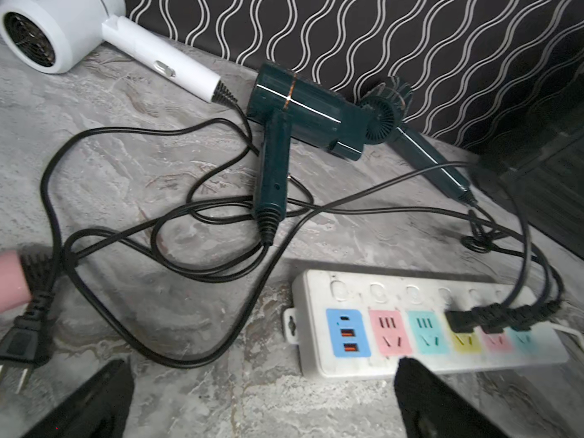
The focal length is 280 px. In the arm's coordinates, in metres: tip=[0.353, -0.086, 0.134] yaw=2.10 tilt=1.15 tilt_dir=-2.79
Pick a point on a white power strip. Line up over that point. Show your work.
White power strip: at (361, 320)
Spot straight below the gripper: (200, 408)
Gap right in the image ≈ 0.118 m
Gap up in the image ≈ 0.057 m
Image right, in the arm's axes = (cos(yaw), sin(yaw)) = (cos(2.10), sin(2.10)) = (-0.505, 0.863)
Image up, in the arm's axes = (-sin(yaw), cos(yaw)) = (-0.863, -0.505)
Move = gap right × image right + gap up × image up = 0.118 × (-0.505, 0.863) + 0.057 × (-0.863, -0.505) = (-0.109, 0.073) m
Target = tip + move = (0.353, -0.086) + (-0.109, 0.073) = (0.244, -0.013) m
Distance to move = √((-0.109)² + 0.073²) = 0.131 m
Lined up to begin with (within 0.02 m)? 0.131 ≥ 0.02, so no
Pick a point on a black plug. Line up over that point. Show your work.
Black plug: at (22, 350)
Spot straight below the gripper: (200, 408)
Gap right in the image ≈ -0.107 m
Gap up in the image ≈ 0.022 m
Image right, in the arm's axes = (cos(yaw), sin(yaw)) = (cos(2.10), sin(2.10)) = (-0.505, 0.863)
Image up, in the arm's axes = (-sin(yaw), cos(yaw)) = (-0.863, -0.505)
Move = gap right × image right + gap up × image up = -0.107 × (-0.505, 0.863) + 0.022 × (-0.863, -0.505) = (0.035, -0.103) m
Target = tip + move = (0.353, -0.086) + (0.035, -0.103) = (0.388, -0.189) m
Distance to move = √(0.035² + (-0.103)²) = 0.109 m
Lined up to begin with (within 0.02 m)? 0.109 ≥ 0.02, so no
